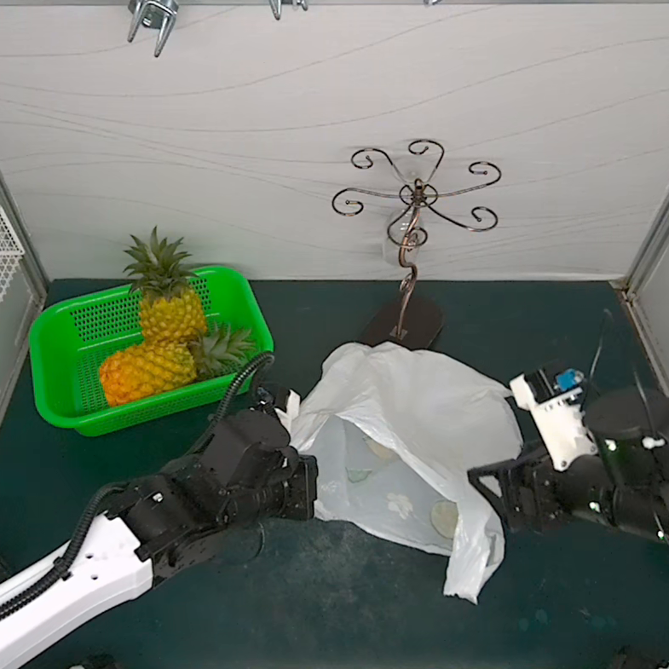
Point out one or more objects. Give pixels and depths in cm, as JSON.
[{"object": "upright pineapple", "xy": [173, 314], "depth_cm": 102.2}, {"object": "lying pineapple", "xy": [130, 373], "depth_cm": 96.6}]
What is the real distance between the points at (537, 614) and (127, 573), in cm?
59.6
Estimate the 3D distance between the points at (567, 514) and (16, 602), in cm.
45.4
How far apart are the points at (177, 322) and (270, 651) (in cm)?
51.7
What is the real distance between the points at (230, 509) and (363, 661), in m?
0.367
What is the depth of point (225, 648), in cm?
81.3
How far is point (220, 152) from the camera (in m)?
1.049
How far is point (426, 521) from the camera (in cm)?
91.1
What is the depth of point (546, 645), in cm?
82.0
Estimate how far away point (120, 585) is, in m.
0.491
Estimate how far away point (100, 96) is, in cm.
95.1
